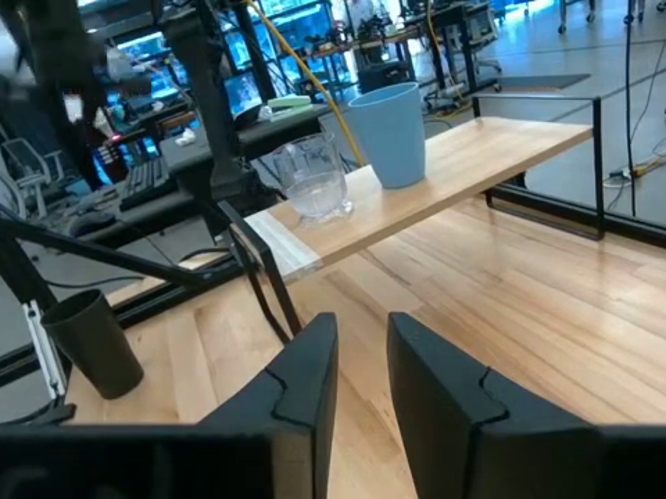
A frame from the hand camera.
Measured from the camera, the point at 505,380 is 7.1 centimeters away.
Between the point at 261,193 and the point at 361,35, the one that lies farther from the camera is the point at 361,35.
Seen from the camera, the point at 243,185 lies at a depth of 73.9 centimeters.
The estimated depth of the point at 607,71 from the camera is 343.4 centimeters.
